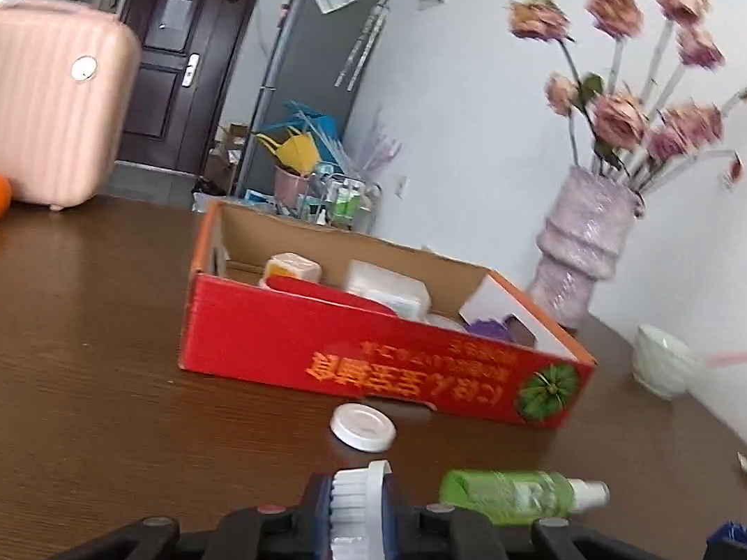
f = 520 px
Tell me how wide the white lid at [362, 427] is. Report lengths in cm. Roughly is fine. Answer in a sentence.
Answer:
I'd say 4 cm.
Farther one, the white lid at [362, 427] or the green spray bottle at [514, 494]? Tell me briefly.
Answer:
the white lid
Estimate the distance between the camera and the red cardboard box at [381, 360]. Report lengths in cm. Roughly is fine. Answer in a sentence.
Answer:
It's 37 cm away.
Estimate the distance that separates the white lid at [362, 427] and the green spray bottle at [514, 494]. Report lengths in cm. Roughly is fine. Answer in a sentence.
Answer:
That's roughly 11 cm.
